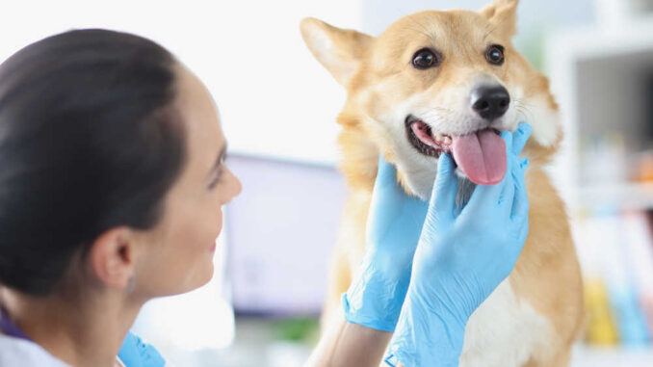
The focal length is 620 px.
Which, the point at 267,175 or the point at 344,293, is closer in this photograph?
the point at 344,293

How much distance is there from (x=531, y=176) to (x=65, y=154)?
2.43 feet

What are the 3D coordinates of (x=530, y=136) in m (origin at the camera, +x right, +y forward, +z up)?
(0.33, 1.00, 0.08)

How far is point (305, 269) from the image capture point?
2135 mm

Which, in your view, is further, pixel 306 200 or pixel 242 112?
pixel 242 112

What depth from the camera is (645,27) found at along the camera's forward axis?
6.89 ft

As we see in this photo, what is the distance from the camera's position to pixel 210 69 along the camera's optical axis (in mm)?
2525

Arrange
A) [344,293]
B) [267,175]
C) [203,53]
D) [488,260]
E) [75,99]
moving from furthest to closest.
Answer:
[203,53] > [267,175] > [344,293] > [488,260] > [75,99]

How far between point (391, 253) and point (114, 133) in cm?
50

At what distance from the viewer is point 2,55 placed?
72.2 inches

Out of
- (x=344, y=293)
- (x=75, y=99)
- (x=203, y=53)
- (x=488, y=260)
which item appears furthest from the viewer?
(x=203, y=53)

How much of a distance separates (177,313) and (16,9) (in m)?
1.12

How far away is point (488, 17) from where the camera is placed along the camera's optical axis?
1.10 meters

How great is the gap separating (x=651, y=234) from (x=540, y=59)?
2.64 feet

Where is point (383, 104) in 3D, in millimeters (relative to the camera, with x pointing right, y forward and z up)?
(98, 1061, 135)

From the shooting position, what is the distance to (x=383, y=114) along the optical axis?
3.45 feet

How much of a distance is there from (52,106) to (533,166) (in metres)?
0.75

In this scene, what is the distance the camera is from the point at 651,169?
2162 mm

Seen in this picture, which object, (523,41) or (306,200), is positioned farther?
(523,41)

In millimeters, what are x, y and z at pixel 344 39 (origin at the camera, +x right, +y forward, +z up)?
(32, 1106, 258)

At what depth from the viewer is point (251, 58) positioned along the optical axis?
8.86 feet

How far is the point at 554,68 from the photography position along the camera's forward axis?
7.47 feet

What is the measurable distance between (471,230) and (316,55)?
1.61 ft
